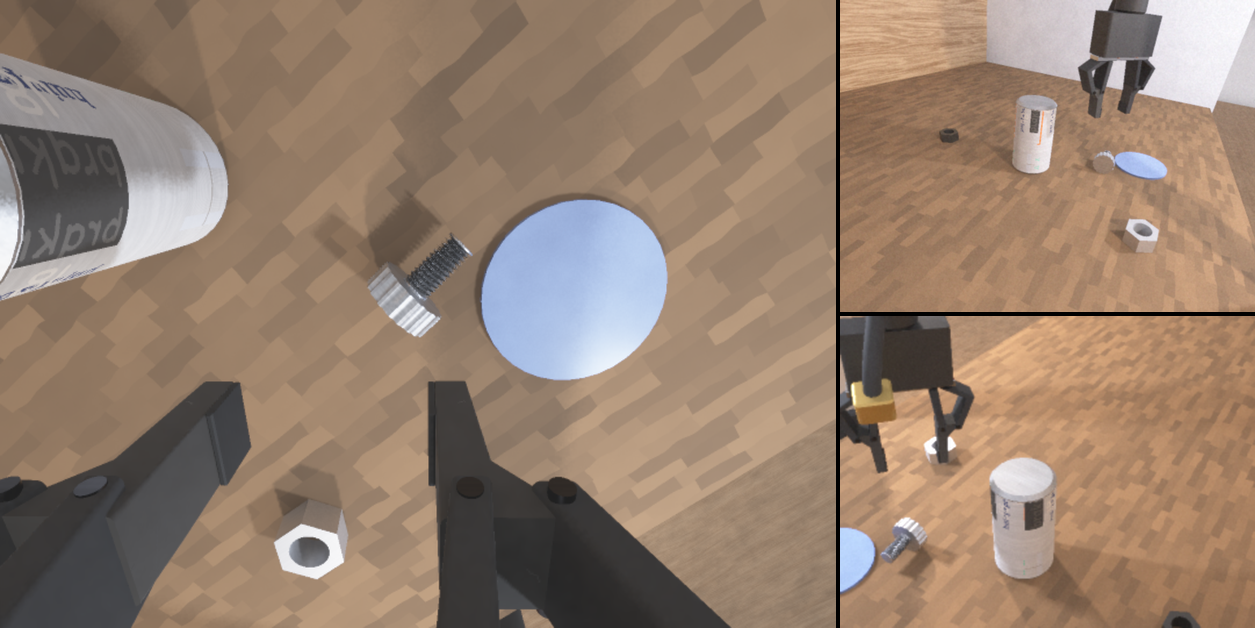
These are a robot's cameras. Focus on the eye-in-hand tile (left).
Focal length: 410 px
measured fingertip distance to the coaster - 15.7 centimeters
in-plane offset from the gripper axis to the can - Left: 6.8 centimeters / up: 6.1 centimeters
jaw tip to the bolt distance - 9.5 centimeters
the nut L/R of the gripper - Left
